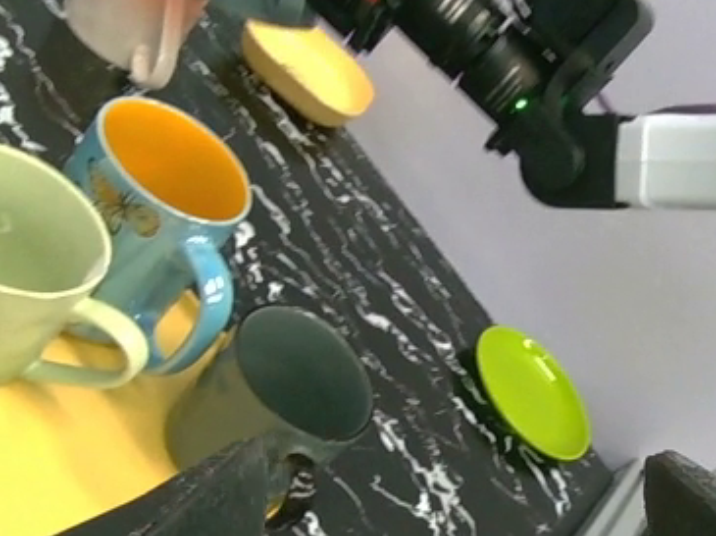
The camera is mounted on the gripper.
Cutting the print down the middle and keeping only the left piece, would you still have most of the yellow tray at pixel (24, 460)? yes
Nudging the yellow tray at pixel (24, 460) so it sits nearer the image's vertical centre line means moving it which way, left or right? right
